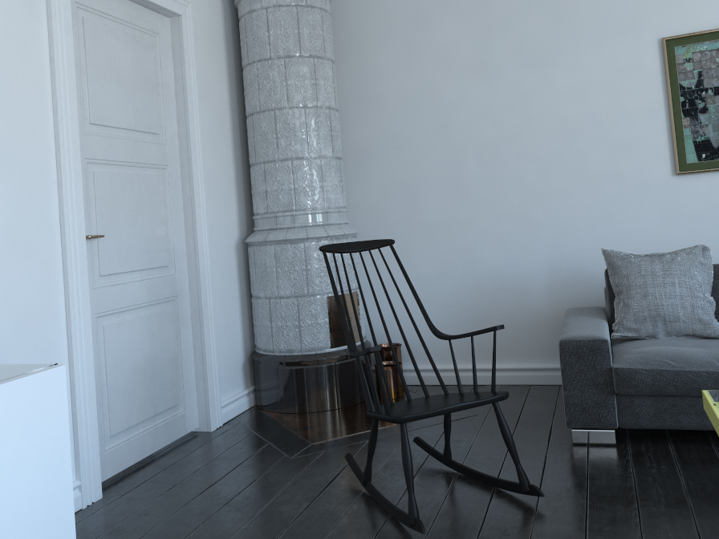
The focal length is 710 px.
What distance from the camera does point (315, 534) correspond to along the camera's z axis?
2634mm

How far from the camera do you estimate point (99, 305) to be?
3.28m

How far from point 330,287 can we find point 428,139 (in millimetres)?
1184

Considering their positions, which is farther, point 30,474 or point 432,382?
point 432,382

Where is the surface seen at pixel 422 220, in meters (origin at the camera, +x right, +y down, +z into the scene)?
(0.41, -0.32, 4.64)

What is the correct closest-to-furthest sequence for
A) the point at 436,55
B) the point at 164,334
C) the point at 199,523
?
the point at 199,523
the point at 164,334
the point at 436,55

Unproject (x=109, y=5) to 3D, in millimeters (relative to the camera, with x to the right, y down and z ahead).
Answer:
(-1253, -1319, 3393)

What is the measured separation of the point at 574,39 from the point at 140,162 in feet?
8.80

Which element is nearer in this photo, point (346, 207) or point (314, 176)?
point (314, 176)

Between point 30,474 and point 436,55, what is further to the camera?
point 436,55

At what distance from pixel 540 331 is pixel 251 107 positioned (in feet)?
7.46

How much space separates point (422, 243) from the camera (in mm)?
4658

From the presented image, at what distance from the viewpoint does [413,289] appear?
325cm

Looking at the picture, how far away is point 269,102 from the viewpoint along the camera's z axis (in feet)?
13.9

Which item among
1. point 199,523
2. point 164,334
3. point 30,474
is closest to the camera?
point 30,474

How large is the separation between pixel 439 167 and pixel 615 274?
134cm

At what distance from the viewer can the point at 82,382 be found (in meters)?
3.05

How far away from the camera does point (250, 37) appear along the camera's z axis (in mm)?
4259

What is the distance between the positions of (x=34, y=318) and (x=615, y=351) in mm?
2639

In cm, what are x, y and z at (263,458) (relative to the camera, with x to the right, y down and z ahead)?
(-46, 90, 351)

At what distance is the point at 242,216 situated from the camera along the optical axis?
4538 mm

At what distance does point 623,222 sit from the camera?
426 cm

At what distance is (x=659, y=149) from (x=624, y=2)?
3.00 feet
